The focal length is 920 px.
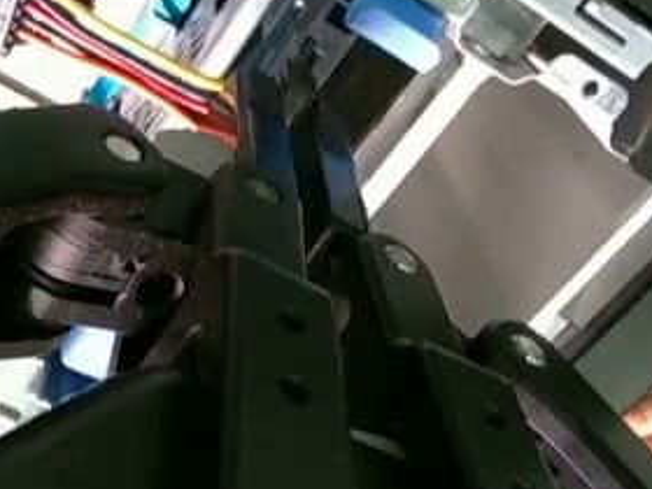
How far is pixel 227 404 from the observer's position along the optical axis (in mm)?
80

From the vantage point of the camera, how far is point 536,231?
0.231 m

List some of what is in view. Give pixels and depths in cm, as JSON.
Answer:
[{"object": "disk", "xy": [371, 43], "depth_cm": 16.3}]

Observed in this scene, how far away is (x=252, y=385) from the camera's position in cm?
8.2

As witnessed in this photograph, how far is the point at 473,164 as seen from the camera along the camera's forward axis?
0.907 ft

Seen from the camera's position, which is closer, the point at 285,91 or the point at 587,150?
the point at 285,91

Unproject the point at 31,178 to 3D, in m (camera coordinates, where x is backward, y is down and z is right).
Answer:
(-0.096, -0.007, -0.032)

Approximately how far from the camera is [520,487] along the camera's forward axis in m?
0.091

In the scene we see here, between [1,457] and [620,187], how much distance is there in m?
0.160

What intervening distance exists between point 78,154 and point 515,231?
0.508ft

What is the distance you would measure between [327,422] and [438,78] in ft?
0.332

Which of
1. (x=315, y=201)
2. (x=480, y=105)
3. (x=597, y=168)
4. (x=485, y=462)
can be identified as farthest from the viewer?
(x=480, y=105)

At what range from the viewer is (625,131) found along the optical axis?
0.169 metres

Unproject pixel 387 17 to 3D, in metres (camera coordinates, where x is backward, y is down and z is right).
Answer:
(-0.151, -0.037, 0.010)

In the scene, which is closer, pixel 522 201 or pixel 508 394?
pixel 508 394

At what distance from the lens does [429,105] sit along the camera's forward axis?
0.171 meters

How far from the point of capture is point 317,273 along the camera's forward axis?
0.130 meters

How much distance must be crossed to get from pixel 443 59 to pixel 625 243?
0.048 metres
